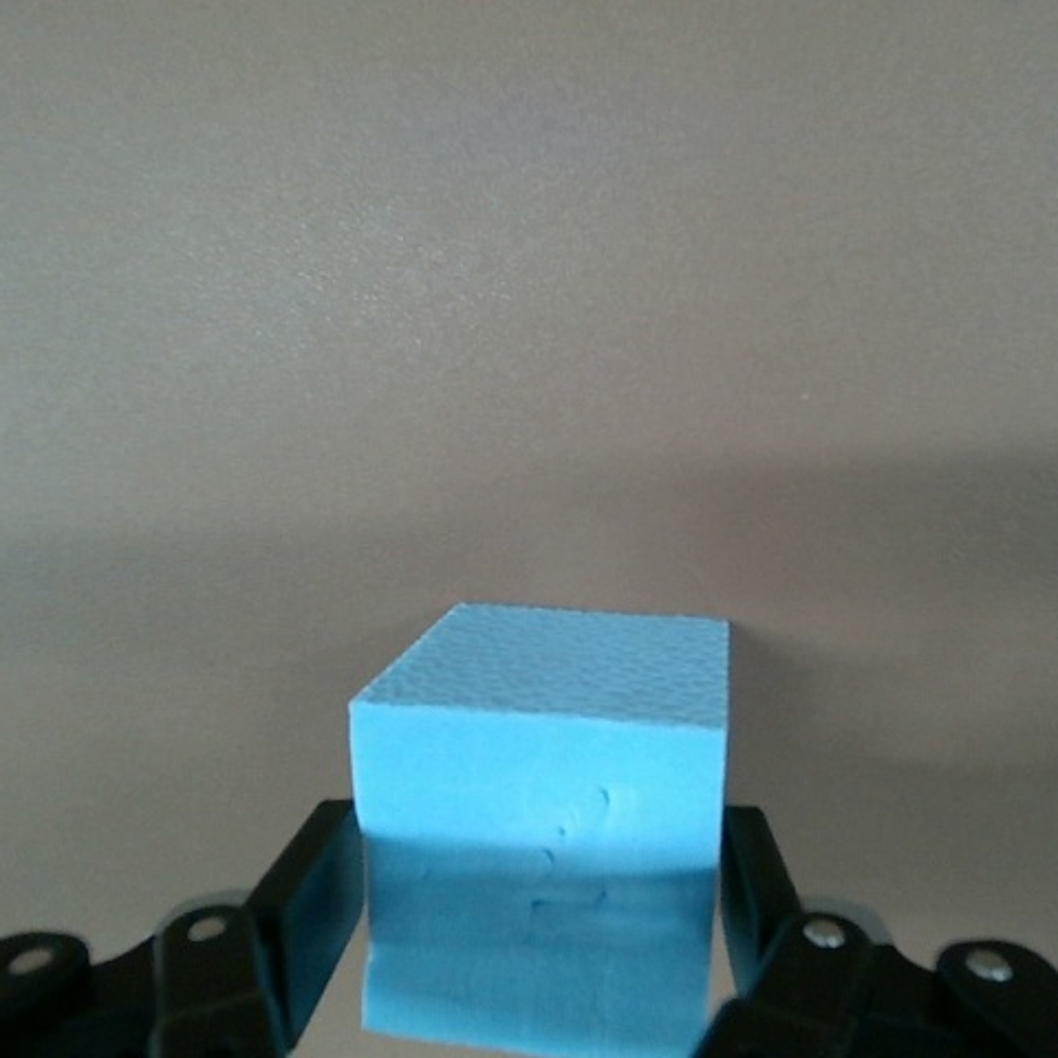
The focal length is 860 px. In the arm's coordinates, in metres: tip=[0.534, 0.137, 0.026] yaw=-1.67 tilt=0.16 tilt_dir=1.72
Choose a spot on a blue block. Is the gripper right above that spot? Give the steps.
Blue block: pixel (552, 739)
Spot straight below the gripper: (546, 842)
Gap right in the image ≈ 0.007 m
Gap up in the image ≈ 0.033 m
Image right, in the arm's axes = (cos(yaw), sin(yaw)) = (cos(-1.67), sin(-1.67)) = (-0.099, -0.995)
Image up, in the arm's axes = (-sin(yaw), cos(yaw)) = (0.995, -0.099)
Move = gap right · image right + gap up · image up = 0.007 · (-0.099, -0.995) + 0.033 · (0.995, -0.099) = (0.032, -0.010) m
Target = tip + move = (0.534, 0.137) + (0.032, -0.010) = (0.566, 0.127) m
Distance to move = √(0.032² + (-0.010)²) = 0.034 m
Lined up (within 0.02 m)? 0.034 ≥ 0.02, so no
